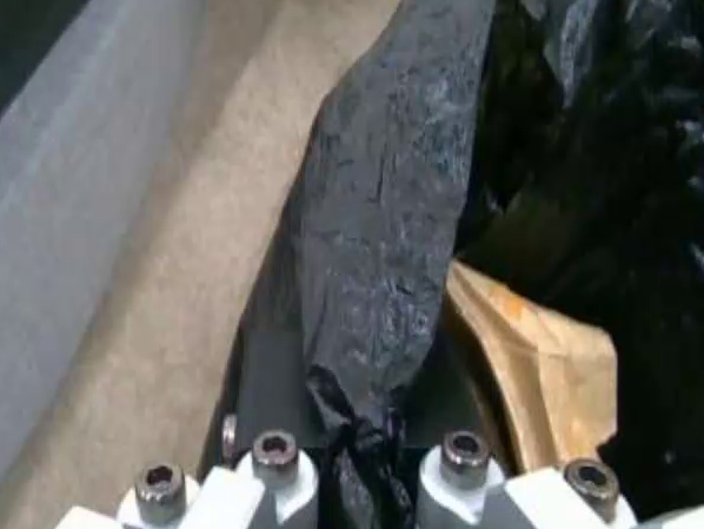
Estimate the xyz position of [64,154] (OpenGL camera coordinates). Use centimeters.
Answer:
(-23.9, 6.8, -45.8)

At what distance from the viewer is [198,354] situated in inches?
21.69

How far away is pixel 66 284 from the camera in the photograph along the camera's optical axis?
1.610 ft

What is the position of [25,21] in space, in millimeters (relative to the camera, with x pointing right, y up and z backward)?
(-244, 136, -412)

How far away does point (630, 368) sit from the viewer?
0.237m

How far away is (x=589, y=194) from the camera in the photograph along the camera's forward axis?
0.644 ft

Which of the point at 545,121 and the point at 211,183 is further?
the point at 211,183

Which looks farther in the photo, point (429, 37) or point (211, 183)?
point (211, 183)

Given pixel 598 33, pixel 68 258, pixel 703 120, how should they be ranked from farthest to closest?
pixel 68 258, pixel 703 120, pixel 598 33

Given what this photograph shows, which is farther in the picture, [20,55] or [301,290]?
[20,55]

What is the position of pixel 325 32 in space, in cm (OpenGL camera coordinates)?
(-4.0, 24.1, -81.7)

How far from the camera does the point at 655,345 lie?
0.228 meters

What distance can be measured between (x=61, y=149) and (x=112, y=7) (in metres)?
0.119

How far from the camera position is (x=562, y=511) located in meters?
0.079

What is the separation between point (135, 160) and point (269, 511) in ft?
1.821

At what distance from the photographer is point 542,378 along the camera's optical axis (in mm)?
225

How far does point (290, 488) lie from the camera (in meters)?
0.089

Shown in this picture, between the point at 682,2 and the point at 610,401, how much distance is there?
0.392 feet

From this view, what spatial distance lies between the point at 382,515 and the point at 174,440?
0.453 meters

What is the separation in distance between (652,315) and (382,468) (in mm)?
164

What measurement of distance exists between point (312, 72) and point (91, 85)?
0.345m

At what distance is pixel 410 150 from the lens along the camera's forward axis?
0.378 feet

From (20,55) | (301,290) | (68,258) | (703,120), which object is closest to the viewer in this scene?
(301,290)
